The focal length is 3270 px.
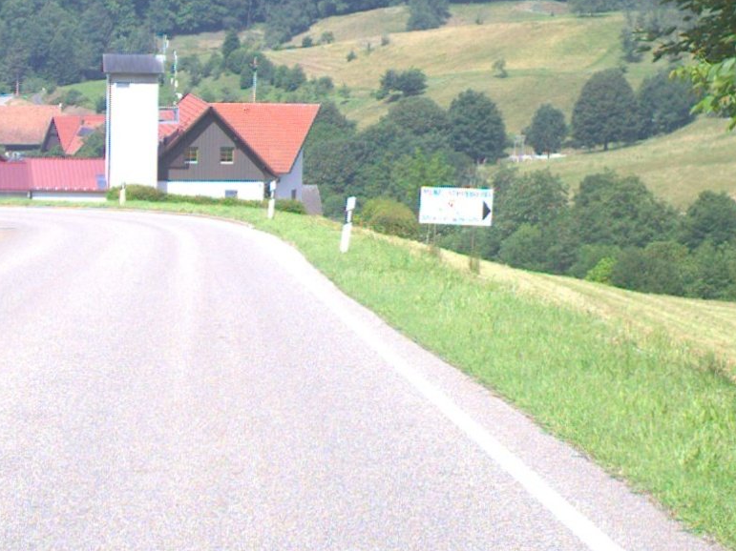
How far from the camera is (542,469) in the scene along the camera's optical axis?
16.6 meters

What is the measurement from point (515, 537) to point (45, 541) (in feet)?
6.47

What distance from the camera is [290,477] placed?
15965mm

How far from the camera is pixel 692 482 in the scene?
15566 millimetres

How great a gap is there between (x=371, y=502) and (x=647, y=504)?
1277 mm

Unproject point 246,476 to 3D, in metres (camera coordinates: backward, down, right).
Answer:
(-15.94, 0.97, -0.59)

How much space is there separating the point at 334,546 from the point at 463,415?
6866mm

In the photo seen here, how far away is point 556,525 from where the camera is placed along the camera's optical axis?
14048 mm

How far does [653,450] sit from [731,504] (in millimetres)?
2532

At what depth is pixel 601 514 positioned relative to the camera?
14528mm

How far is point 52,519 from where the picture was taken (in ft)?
45.8

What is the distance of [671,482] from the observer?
16.0m

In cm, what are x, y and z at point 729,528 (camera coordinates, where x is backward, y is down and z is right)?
(-1389, 106, 152)

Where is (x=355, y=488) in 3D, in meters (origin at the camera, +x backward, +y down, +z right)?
(-15.46, 1.00, -0.06)

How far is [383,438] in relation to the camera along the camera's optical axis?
18.3 metres

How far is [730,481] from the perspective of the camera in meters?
15.1
